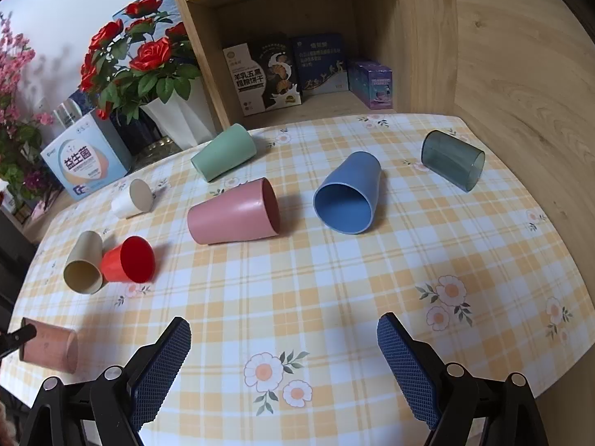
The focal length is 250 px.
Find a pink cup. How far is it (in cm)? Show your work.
Location: (243, 213)
Edge pixels: (226, 191), (240, 241)
Size in the image = √((240 - 226)² + (241 - 191)²) = 52 px
Real size ≈ 6.2 cm
Depth = focal length × real size / size in the image = 250 × 6.2 / 52 = 29.8 cm
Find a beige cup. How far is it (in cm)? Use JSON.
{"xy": [82, 274], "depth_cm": 33.3}
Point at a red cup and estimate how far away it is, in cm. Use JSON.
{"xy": [129, 263], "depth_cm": 29.5}
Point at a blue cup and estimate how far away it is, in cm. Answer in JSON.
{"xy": [345, 200], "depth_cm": 31.6}
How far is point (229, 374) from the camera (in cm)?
22.7
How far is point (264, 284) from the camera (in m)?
0.282
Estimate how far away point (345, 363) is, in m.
0.213
